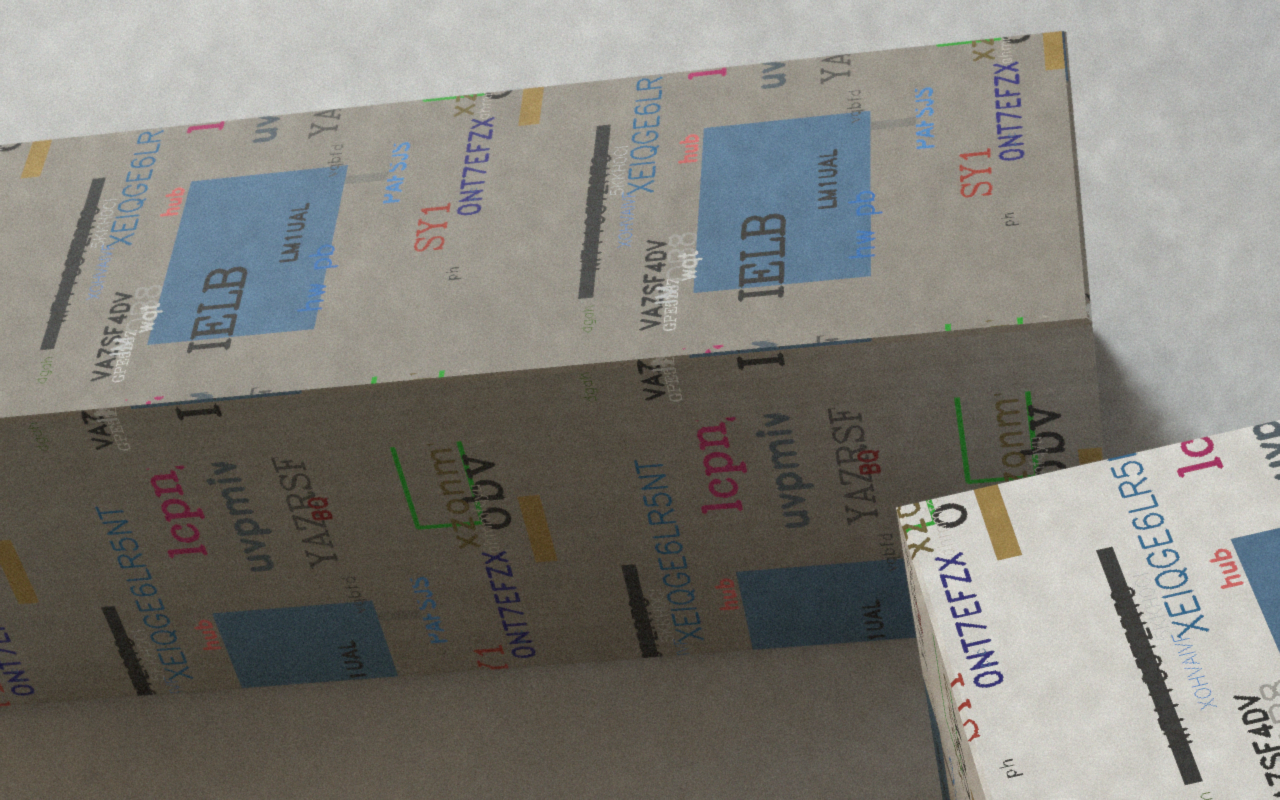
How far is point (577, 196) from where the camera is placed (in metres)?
0.500

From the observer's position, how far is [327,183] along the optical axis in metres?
0.516

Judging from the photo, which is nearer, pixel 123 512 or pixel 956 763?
pixel 956 763

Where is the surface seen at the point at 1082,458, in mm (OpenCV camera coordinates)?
(73, 10, 475)

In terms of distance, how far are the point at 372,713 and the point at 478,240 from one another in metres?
0.089

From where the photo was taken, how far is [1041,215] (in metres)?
0.475

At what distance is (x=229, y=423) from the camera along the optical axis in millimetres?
480

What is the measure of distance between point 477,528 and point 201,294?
63mm

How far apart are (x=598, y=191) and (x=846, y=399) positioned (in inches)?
2.49

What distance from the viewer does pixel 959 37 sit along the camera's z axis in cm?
63.6

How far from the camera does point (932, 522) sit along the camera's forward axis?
41.8 centimetres

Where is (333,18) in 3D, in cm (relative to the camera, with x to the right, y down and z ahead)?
(-7.3, -9.1, 68.4)

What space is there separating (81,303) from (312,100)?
16.8 cm

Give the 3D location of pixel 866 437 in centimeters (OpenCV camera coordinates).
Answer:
(3.7, 0.6, 47.4)

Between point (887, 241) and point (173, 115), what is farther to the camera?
point (173, 115)

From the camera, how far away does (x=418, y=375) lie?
1.551 feet

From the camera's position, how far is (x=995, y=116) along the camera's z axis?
1.629ft

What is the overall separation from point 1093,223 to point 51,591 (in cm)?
22.1

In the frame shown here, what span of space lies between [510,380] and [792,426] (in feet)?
0.155

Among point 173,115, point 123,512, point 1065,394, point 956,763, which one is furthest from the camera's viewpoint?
point 173,115

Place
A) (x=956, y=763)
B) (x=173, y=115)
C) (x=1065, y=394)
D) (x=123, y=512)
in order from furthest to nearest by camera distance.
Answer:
1. (x=173, y=115)
2. (x=123, y=512)
3. (x=1065, y=394)
4. (x=956, y=763)

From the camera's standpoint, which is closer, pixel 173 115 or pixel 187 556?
pixel 187 556

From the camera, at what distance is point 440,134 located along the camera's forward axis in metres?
0.521
